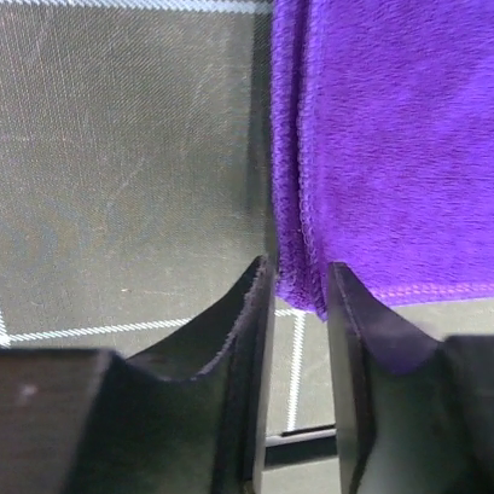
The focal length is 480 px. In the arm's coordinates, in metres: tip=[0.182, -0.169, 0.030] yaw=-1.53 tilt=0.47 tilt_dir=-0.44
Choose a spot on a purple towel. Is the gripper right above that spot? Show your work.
Purple towel: at (484, 96)
Spot straight below the gripper: (291, 250)
Error right in the image ≈ 0.064 m
Error up in the image ≈ 0.049 m
Image right, in the arm's axes = (cos(yaw), sin(yaw)) = (cos(-1.53), sin(-1.53)) = (0.041, -0.999)
Image up, in the arm's axes = (-sin(yaw), cos(yaw)) = (0.999, 0.041)
Move = error right · image right + error up · image up = 0.064 · (0.041, -0.999) + 0.049 · (0.999, 0.041) = (0.052, -0.062) m
New position = tip + move = (0.182, -0.169) + (0.052, -0.062) = (0.234, -0.231) m
Distance to move = √(0.052² + (-0.062)²) = 0.081 m
Lined up (within 0.02 m)? 0.081 ≥ 0.02, so no
